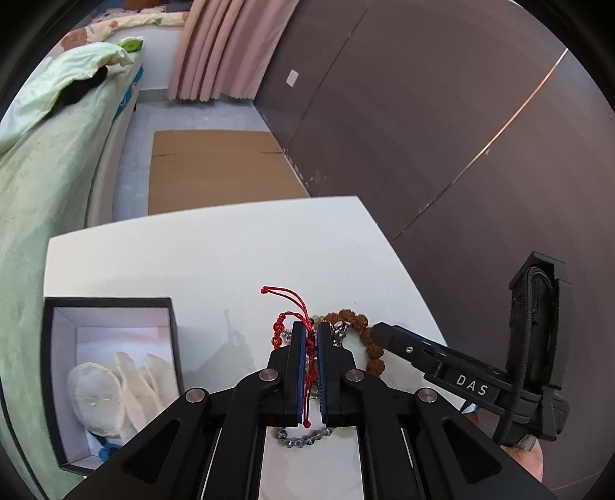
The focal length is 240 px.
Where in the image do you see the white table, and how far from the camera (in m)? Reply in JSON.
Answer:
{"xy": [191, 262], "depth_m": 0.206}

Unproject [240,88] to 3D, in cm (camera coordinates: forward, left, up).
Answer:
(116.3, 44.5, 115.8)

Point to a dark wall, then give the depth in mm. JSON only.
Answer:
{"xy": [441, 134], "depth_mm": 501}

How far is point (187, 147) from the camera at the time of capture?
0.899m

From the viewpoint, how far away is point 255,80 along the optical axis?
45.12 inches

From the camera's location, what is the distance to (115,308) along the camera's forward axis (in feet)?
0.377

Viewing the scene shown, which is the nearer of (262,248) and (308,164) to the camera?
(262,248)

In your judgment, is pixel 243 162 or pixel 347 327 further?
pixel 243 162

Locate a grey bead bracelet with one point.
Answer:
[303, 439]

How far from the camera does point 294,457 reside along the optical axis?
15.0cm

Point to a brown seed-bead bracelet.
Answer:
[365, 339]

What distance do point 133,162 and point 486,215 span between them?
1269 mm

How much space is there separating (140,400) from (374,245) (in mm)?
318

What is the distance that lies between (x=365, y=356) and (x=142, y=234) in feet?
0.857

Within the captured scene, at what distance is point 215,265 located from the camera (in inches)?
8.44

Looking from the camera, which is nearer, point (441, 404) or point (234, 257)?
point (441, 404)

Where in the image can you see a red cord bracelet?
(310, 343)

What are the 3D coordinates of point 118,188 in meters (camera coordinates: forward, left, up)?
(0.652, 0.728, 0.303)

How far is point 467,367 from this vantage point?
10.3 centimetres

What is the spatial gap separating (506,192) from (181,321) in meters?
0.662

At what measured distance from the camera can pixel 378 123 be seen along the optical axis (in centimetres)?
66.1

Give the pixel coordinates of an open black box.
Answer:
(168, 346)

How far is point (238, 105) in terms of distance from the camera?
127.9 cm
